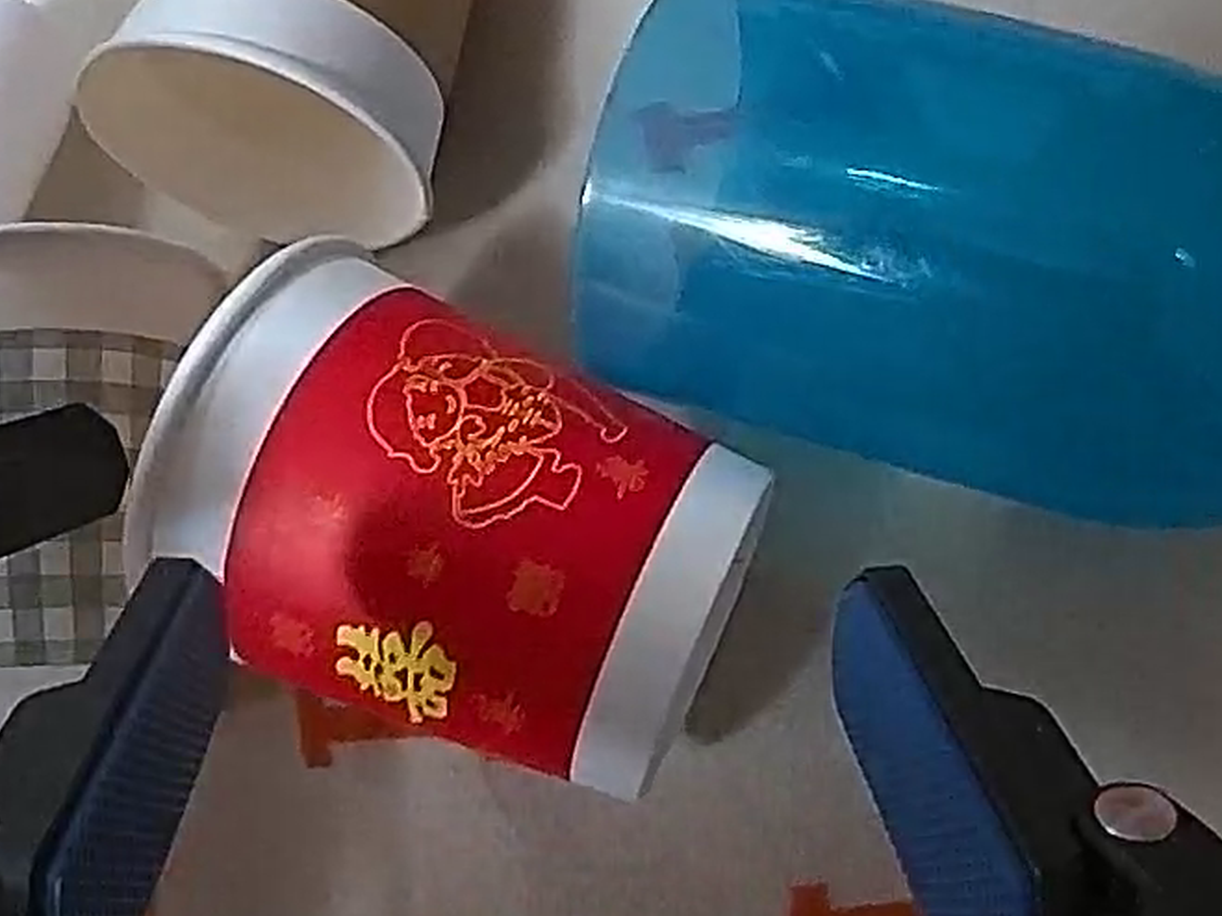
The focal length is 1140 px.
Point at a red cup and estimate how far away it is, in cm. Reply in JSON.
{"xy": [449, 538], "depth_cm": 14.7}
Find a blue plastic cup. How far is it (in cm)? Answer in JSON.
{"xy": [954, 245], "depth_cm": 14.2}
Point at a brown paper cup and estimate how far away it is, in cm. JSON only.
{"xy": [273, 86], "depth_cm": 19.7}
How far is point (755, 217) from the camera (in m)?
0.15
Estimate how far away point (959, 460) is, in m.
0.16
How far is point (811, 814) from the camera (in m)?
0.17
